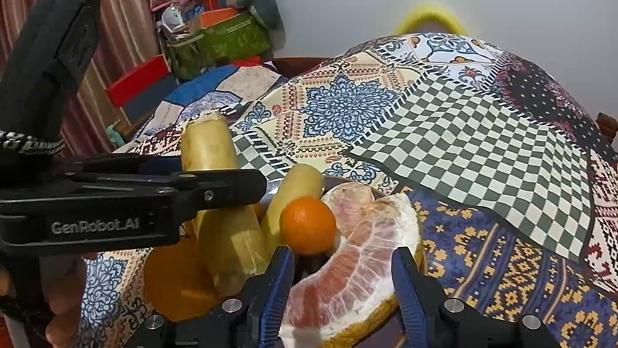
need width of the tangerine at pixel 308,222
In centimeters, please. approximately 3.5 cm
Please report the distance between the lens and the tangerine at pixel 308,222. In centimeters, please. approximately 15.7 cm
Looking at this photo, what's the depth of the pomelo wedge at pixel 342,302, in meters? approximately 0.135 m
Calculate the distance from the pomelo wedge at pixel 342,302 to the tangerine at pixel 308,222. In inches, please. approximately 2.0 in
